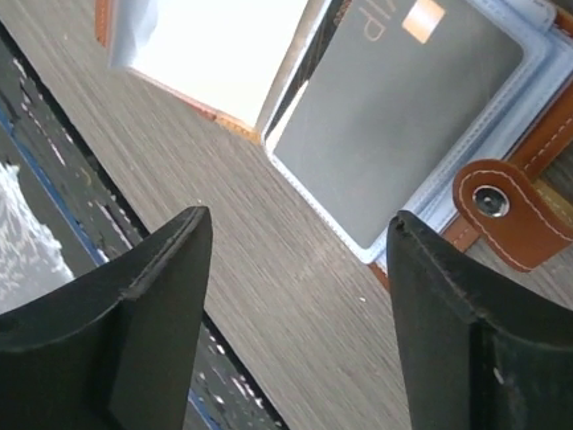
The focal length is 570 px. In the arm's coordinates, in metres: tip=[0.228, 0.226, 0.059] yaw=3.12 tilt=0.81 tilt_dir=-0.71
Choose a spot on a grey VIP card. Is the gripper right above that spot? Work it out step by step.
Grey VIP card: pixel (417, 62)
Where the gripper would land: (374, 174)
Offset right in the picture ~ 0.012 m
Offset up in the picture ~ 0.037 m
Picture right, in the arm's axes = (cos(yaw), sin(yaw)) = (cos(3.12), sin(3.12)) = (-1.000, 0.022)
Picture up, in the arm's axes = (-sin(yaw), cos(yaw)) = (-0.022, -1.000)
Move = offset right * picture right + offset up * picture up = 0.012 * (-1.000, 0.022) + 0.037 * (-0.022, -1.000) = (-0.013, -0.037) m
New position = tip + move = (0.228, 0.226) + (-0.013, -0.037) = (0.215, 0.189) m
Distance to move = sqrt((-0.013)**2 + (-0.037)**2) = 0.039 m
Lined up (within 0.02 m)? 0.039 >= 0.02, so no
